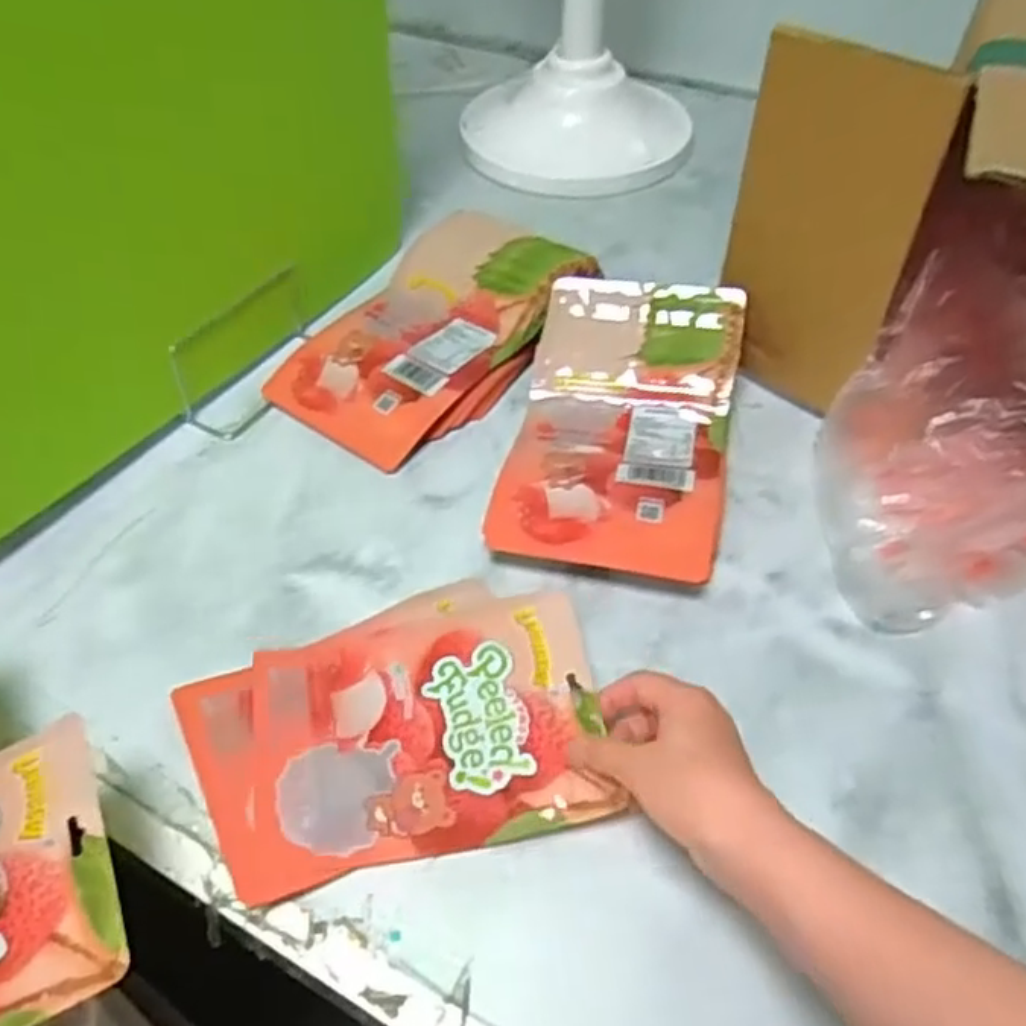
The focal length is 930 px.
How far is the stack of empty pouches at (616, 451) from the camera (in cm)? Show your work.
Edges: (643, 282), (595, 569)
Physical size ≈ 22.7 cm
Apparent size = √((643 - 595)² + (569 - 282)²) = 291 px
Depth = focal length × physical size / apparent size = 930 × 22.7 / 291 = 72.5 cm
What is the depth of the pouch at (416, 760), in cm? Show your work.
Edges: (254, 762), (588, 684)
Physical size ≈ 21.5 cm
Apparent size = √((588 - 254)² + (762 - 684)²) = 343 px
Depth = focal length × physical size / apparent size = 930 × 21.5 / 343 = 58.3 cm
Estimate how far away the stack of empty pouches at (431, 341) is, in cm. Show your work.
Edges: (326, 439), (547, 238)
Physical size ≈ 26.6 cm
Apparent size = √((547 - 326)² + (439 - 238)²) = 299 px
Depth = focal length × physical size / apparent size = 930 × 26.6 / 299 = 82.7 cm
